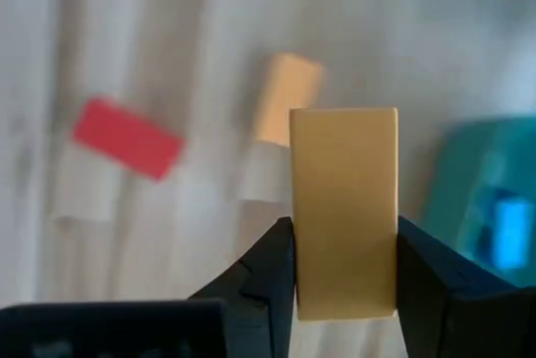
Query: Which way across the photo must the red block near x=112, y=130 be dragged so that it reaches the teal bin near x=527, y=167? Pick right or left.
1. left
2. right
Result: 2
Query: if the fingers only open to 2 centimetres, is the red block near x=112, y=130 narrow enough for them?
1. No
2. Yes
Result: 1
